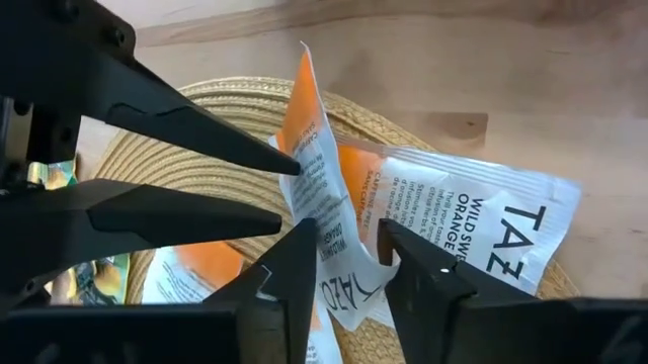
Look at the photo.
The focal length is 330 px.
depth at pixel (509, 213) ... 9.5 centimeters
pixel (290, 26) depth (from camera) ... 14.4 centimeters
the upturned white-and-orange paper tea sachet at (316, 187) range from camera ... 11.2 centimeters
the upturned white-and-orange paper tea sachet at (316, 187) to pixel (493, 207) straight line ... 5.5 centimeters
camera range to pixel (493, 207) ... 9.7 centimeters
depth of pixel (542, 288) ... 9.9 centimeters
pixel (129, 210) depth value ... 9.3 centimeters
